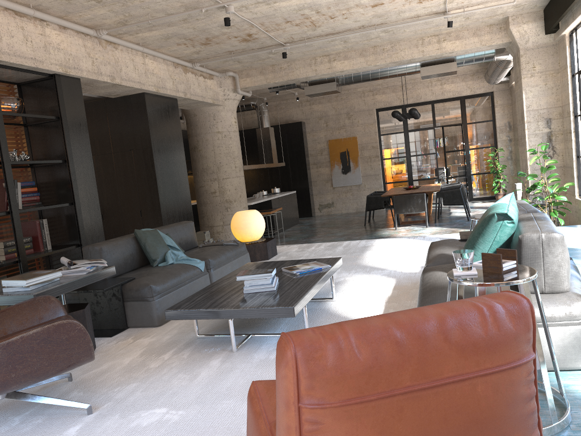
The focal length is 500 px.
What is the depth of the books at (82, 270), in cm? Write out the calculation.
Edges: (62, 274), (103, 266)
Real size ≈ 31.7 cm
Size in pixels = sqrt((103 - 62)^2 + (274 - 266)^2) = 42 px
Depth = focal length * real size / size in pixels = 500 * 31.7 / 42 = 377.4 cm
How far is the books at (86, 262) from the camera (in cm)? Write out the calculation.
Edges: (60, 262), (107, 265)
Real size ≈ 35.6 cm
Size in pixels = sqrt((107 - 60)^2 + (265 - 262)^2) = 47 px
Depth = focal length * real size / size in pixels = 500 * 35.6 / 47 = 378.7 cm
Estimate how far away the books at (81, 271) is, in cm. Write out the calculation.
Edges: (62, 274), (107, 266)
Real size ≈ 34.6 cm
Size in pixels = sqrt((107 - 62)^2 + (274 - 266)^2) = 46 px
Depth = focal length * real size / size in pixels = 500 * 34.6 / 46 = 376.1 cm
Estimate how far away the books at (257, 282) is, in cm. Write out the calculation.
Edges: (237, 280), (277, 276)
Real size ≈ 28.8 cm
Size in pixels = sqrt((277 - 237)^2 + (280 - 276)^2) = 40 px
Depth = focal length * real size / size in pixels = 500 * 28.8 / 40 = 360.0 cm
